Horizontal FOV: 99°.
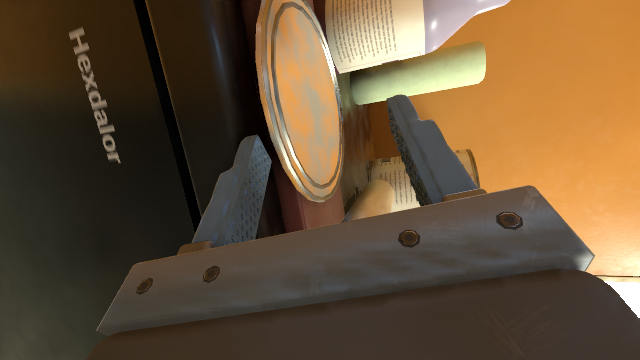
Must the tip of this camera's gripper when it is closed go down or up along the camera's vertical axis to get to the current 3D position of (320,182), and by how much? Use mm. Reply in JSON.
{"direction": "down", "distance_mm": 29}

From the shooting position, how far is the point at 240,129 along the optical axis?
16.3 cm

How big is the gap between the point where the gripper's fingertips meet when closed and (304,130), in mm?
47

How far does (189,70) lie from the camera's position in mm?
159

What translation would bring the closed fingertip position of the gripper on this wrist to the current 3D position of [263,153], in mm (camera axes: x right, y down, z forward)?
(-34, 12, 2)

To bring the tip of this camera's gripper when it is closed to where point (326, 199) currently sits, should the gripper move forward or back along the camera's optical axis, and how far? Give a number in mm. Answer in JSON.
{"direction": "forward", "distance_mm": 72}

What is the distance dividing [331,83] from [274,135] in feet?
0.468

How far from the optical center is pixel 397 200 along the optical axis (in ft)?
1.703

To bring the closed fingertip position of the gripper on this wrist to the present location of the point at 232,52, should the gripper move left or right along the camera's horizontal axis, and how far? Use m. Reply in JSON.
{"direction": "left", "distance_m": 0.054}

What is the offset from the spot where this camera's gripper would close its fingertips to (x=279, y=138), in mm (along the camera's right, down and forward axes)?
(-25, 3, 5)

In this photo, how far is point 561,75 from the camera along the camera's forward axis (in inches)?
22.02

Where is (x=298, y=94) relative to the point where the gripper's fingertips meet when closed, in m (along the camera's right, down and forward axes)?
(-0.017, -0.033, 0.040)

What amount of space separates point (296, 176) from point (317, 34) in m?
0.146

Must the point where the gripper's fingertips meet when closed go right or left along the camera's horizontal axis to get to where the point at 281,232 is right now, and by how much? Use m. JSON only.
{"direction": "left", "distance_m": 0.030}

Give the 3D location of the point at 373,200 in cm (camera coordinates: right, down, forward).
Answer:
(7.0, 2.7, 35.7)

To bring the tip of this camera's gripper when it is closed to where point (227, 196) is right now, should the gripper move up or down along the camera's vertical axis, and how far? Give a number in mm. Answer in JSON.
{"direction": "down", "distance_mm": 34}

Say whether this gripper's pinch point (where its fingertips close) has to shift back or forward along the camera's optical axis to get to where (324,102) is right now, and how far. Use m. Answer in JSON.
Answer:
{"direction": "forward", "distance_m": 0.094}

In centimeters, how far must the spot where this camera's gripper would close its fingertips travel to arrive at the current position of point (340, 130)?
13.8

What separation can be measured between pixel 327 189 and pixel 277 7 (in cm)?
13.6

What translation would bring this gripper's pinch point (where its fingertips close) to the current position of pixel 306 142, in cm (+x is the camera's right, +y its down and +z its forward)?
(-1.2, -0.1, 4.6)
